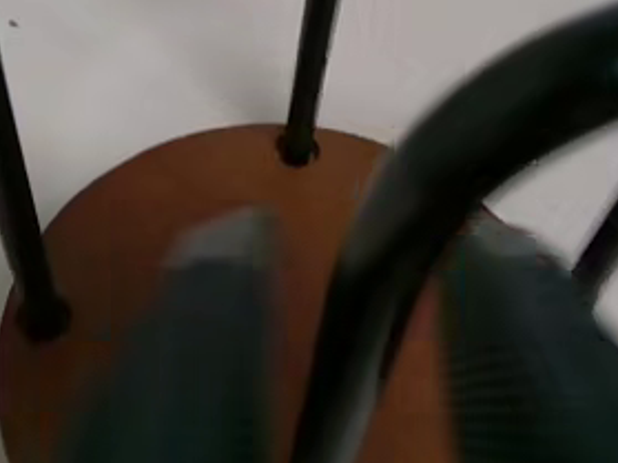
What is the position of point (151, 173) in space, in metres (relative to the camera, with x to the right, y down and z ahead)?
(-0.033, -0.012, 0.180)

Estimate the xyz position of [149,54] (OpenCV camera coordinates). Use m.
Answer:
(-0.041, -0.046, 0.220)

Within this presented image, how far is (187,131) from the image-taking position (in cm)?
20.8

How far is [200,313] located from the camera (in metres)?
0.073

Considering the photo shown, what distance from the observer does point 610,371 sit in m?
0.069

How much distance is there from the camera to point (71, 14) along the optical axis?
22.6 centimetres

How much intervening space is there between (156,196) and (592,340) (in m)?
0.119

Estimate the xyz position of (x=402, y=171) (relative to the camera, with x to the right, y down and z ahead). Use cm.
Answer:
(0.6, -0.4, 5.6)

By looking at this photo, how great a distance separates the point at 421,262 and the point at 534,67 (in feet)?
0.049

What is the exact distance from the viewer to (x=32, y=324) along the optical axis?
14.9cm

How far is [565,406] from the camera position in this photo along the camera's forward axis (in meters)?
0.067

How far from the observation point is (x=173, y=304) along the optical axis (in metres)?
0.075

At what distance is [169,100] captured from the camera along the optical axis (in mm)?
213

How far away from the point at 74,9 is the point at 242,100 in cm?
5.5

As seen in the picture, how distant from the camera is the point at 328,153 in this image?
0.185 m
